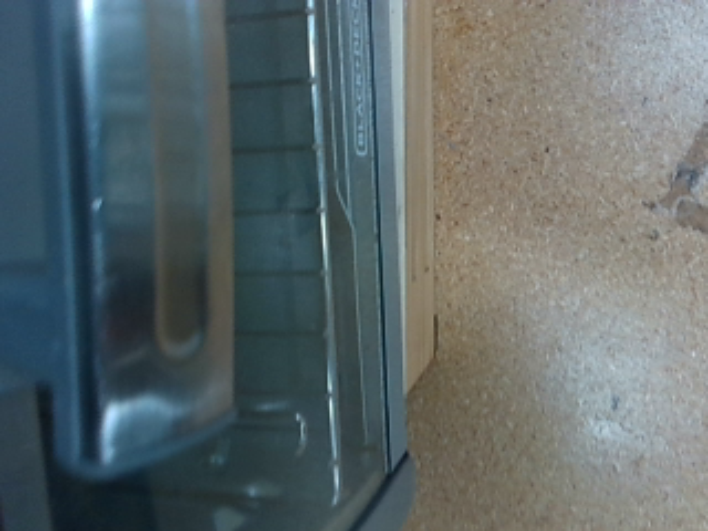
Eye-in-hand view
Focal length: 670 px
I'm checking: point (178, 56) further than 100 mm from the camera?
no
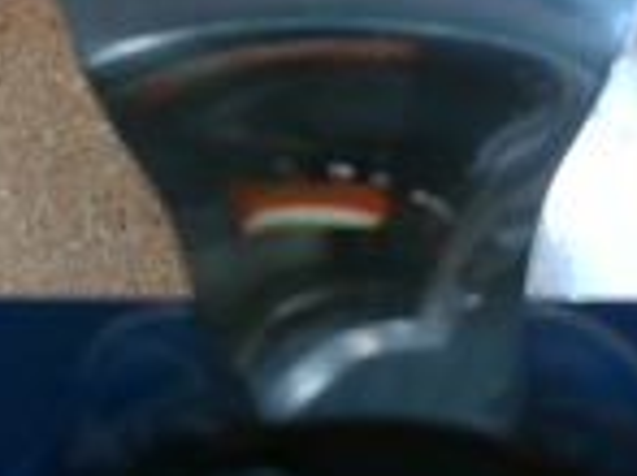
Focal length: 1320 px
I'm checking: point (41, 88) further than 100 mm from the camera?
yes
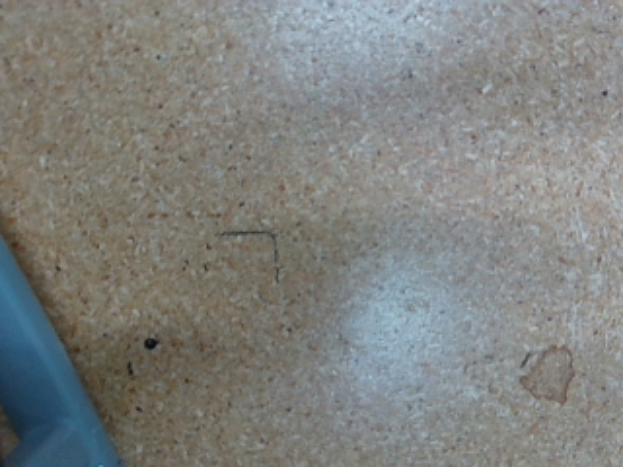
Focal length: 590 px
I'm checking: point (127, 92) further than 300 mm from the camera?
no
